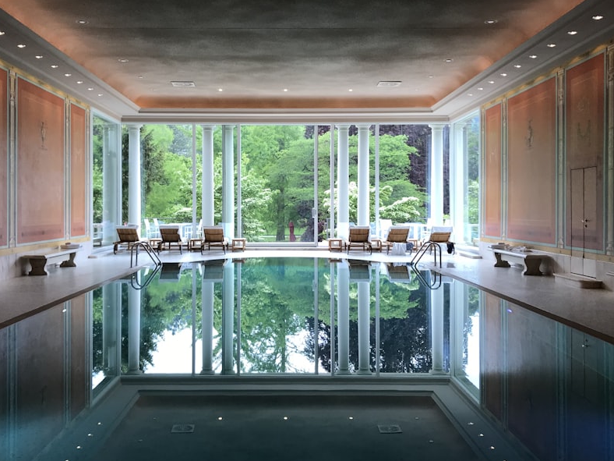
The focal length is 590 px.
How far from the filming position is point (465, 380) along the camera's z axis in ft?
15.4

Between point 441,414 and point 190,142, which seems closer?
point 441,414

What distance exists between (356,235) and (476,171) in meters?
3.89

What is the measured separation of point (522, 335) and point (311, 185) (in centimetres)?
1507

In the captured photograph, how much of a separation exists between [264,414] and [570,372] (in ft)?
8.32

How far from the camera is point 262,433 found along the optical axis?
352 cm

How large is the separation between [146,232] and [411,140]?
9443 mm

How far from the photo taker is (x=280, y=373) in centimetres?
484

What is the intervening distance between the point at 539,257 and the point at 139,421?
9469 millimetres

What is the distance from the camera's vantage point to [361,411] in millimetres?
3948

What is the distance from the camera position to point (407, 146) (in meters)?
20.2

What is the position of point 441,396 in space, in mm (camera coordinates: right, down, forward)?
(951, 1176, 4269)

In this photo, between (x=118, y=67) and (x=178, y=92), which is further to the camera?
(x=178, y=92)

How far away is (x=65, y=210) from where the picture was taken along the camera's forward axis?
45.2 feet

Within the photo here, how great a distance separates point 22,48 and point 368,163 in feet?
38.8

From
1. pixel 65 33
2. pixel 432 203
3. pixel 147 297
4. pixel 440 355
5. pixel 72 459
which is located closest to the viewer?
pixel 72 459

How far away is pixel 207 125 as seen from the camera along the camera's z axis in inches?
742

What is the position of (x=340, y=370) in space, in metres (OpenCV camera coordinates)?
(0.28, 1.16, 4.95)

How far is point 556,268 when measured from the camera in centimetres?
1136

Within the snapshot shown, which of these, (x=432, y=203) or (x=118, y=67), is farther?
(x=432, y=203)

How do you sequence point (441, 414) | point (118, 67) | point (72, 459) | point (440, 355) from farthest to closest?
1. point (118, 67)
2. point (440, 355)
3. point (441, 414)
4. point (72, 459)

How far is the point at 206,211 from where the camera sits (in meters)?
19.1

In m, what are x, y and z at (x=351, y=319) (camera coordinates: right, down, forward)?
(0.54, 1.07, 7.20)
